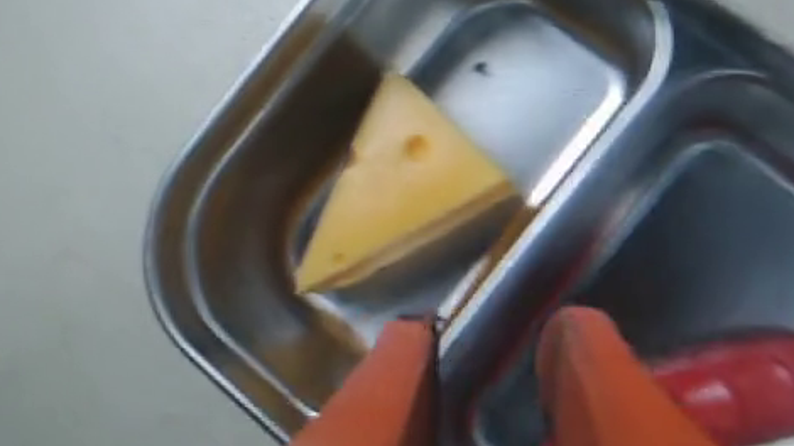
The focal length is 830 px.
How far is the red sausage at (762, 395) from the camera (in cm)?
23.4
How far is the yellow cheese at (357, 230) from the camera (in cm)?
24.6
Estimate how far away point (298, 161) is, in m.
0.268
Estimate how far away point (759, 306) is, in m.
0.259
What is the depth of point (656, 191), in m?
0.267
